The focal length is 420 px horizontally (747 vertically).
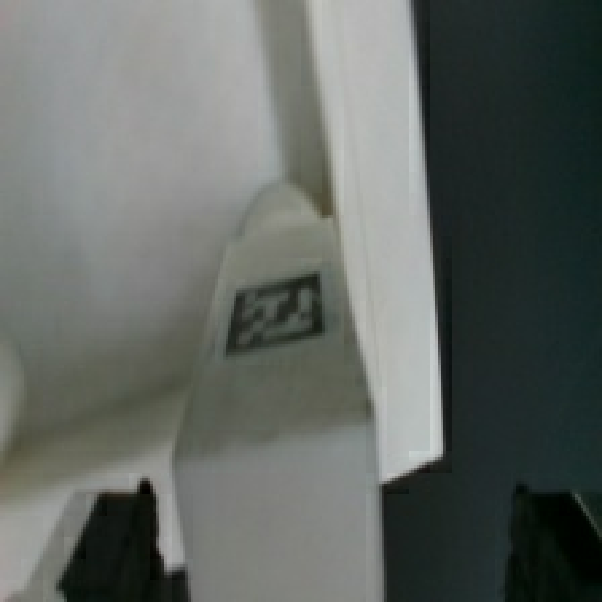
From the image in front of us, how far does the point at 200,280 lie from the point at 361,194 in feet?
0.211

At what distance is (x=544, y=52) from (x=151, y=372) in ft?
0.522

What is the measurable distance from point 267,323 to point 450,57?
0.327 ft

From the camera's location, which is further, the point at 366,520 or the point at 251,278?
the point at 251,278

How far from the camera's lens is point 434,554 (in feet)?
0.622

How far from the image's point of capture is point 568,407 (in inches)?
7.17

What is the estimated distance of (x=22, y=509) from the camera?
0.476ft

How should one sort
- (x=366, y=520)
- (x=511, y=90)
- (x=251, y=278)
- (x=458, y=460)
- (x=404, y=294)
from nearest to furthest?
1. (x=366, y=520)
2. (x=251, y=278)
3. (x=404, y=294)
4. (x=511, y=90)
5. (x=458, y=460)

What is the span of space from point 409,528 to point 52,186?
15.8cm

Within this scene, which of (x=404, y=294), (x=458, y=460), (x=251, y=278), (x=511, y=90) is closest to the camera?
(x=251, y=278)

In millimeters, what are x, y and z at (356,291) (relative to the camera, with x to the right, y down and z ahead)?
(16, -1, 133)

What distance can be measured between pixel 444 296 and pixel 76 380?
5.59 inches

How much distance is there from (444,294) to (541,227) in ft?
0.131

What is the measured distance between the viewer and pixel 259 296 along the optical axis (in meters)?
0.096

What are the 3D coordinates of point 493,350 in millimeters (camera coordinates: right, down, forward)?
(77, 13, 174)

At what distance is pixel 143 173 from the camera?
147mm

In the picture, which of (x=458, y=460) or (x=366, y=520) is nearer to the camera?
(x=366, y=520)

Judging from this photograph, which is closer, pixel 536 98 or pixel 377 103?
pixel 377 103

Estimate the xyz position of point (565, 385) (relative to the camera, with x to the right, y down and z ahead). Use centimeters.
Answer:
(11.0, 2.1, 18.0)

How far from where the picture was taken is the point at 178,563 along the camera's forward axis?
0.499 feet

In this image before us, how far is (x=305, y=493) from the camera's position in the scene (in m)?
0.067

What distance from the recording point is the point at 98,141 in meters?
0.144

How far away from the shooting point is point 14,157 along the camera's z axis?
14.3cm
